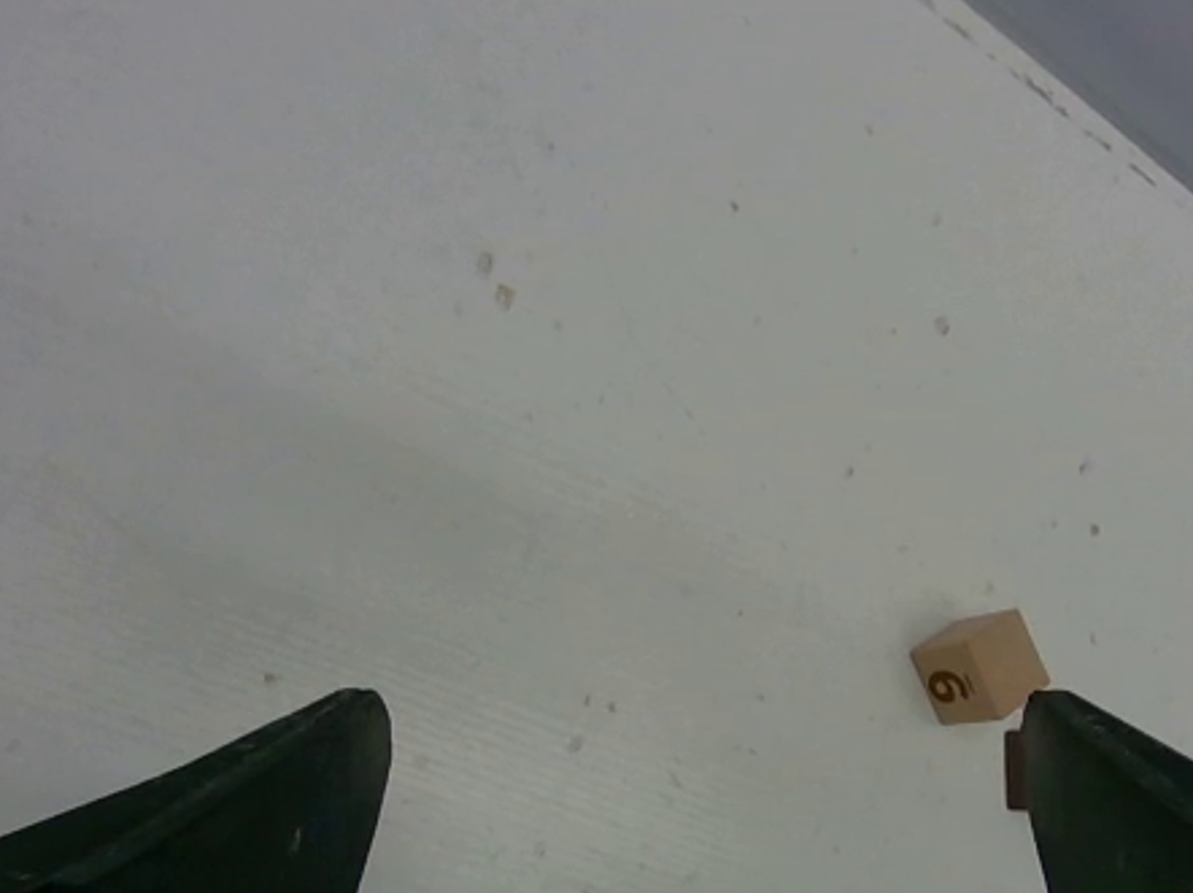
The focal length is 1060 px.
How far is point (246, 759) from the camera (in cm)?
11.4
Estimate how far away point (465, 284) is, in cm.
31.4
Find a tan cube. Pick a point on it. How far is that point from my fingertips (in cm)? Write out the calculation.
Where the fingertips would meet: pixel (693, 765), depth ≈ 14.8 cm
Tan cube: pixel (983, 670), depth ≈ 35.8 cm
Forward = object depth - fingertip depth = 35.8 - 14.8 = 21.0 cm
Right of the fingertips ≈ 8.7 cm
Down from the fingertips ≈ 0.3 cm
Straight-line distance = √(forward² + right² + down²) = √(21.0² + 8.7² + 0.3²) = 22.7 cm
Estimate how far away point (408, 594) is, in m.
0.288
